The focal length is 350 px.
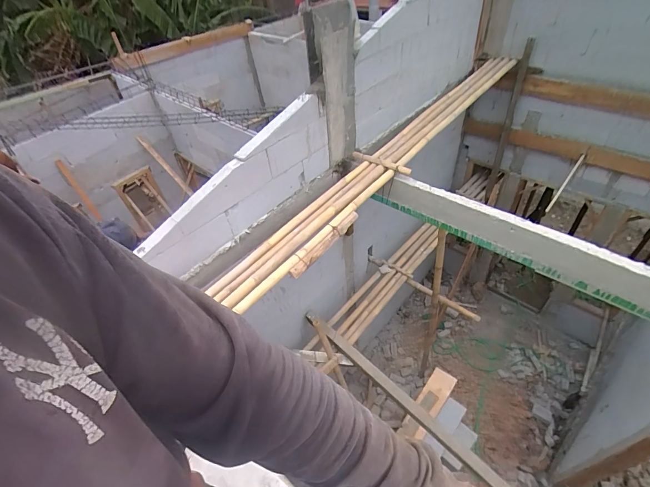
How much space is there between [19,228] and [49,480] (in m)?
0.129

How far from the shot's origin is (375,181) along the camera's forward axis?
2.349m

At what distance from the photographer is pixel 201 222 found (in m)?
1.878

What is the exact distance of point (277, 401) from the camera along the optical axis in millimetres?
322

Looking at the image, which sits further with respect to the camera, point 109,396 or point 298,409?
point 298,409

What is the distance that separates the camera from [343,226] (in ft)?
6.751

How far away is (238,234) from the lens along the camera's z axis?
2078 millimetres

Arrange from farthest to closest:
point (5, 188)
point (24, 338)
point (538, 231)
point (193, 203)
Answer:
point (538, 231) → point (193, 203) → point (5, 188) → point (24, 338)

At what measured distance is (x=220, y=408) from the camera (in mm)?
291

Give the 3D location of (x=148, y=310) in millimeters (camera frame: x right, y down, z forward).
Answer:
(-128, 49, 252)

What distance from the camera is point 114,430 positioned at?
0.210 metres

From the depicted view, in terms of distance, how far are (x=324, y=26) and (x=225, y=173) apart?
3.444 ft

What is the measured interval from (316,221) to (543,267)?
1368 millimetres

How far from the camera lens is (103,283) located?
0.226 meters

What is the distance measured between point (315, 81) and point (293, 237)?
93.7 centimetres

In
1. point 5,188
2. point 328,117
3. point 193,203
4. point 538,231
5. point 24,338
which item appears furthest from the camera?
point 328,117

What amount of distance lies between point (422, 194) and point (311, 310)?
1.309 meters

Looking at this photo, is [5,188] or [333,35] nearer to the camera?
[5,188]

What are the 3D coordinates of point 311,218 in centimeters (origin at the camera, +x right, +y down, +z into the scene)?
(-8.1, -14.7, 207.0)

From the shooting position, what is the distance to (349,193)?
2221mm

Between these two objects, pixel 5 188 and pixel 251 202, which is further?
pixel 251 202

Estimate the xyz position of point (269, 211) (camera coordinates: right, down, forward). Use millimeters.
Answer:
(-349, -200, 2169)

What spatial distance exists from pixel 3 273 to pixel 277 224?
2.162 metres
